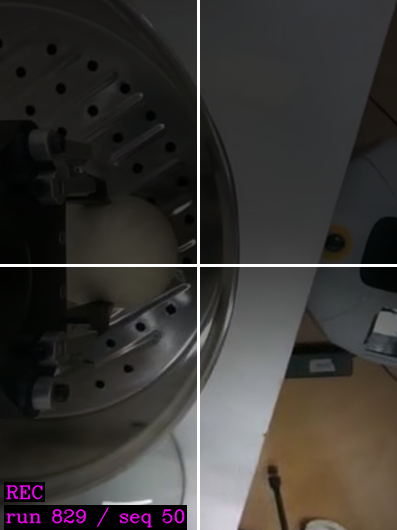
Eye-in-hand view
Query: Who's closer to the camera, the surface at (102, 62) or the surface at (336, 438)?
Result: surface at (102, 62)
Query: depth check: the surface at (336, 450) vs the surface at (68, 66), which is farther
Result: surface at (336, 450)
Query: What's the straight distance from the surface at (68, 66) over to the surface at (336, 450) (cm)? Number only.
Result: 138.1
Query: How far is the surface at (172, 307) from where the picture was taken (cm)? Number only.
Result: 26.0
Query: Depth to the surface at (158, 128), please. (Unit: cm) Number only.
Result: 22.9
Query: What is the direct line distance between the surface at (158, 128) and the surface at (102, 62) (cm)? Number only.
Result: 5.4
